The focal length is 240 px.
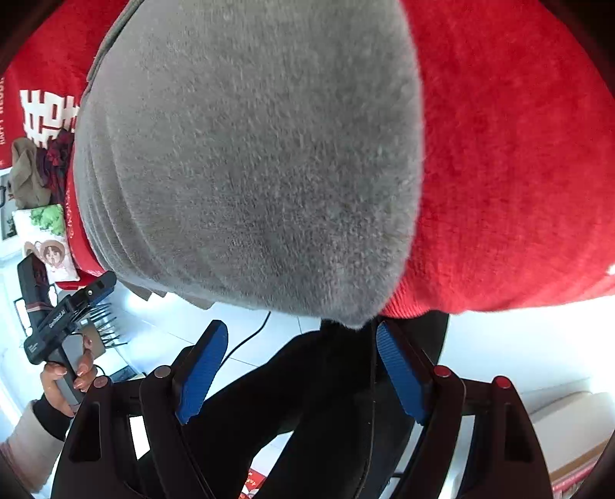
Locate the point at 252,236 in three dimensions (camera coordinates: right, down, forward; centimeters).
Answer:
(-1.7, -0.8, 7.8)

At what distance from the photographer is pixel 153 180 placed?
77mm

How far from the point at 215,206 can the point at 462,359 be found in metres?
0.604

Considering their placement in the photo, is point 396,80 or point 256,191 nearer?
point 396,80

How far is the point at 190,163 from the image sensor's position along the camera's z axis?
0.067 metres

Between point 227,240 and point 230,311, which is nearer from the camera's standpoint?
point 227,240

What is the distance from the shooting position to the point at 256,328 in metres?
0.819

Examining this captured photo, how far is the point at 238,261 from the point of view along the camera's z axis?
0.089m

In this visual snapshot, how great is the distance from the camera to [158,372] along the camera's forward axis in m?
0.068

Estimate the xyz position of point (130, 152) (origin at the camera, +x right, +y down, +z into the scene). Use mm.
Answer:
(-74, -46, 74)

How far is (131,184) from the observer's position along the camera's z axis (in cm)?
8.2

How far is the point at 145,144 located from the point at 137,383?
0.092 meters

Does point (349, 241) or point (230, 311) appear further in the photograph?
point (230, 311)

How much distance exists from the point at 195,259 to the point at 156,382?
5.5cm

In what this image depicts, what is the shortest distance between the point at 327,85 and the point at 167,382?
10.0 centimetres

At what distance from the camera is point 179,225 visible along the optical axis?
0.088 metres

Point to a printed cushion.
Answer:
(46, 237)

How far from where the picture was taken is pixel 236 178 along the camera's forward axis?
2.56 inches
